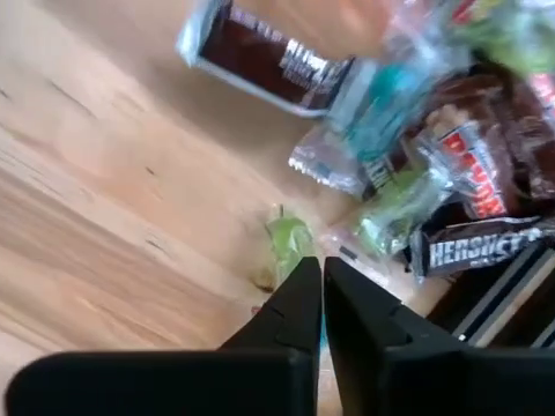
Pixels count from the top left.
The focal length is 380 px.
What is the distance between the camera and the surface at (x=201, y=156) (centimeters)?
16 centimeters from the camera.
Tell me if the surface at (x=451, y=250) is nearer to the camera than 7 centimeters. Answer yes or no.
No.
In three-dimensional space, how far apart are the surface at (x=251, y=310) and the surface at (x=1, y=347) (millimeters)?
Just about 111 millimeters.
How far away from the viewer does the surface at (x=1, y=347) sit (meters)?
It's 0.17 meters away.
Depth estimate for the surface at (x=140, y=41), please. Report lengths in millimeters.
Its depth is about 146 millimeters.
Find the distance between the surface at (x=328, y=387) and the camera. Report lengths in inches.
I'd say 8 inches.
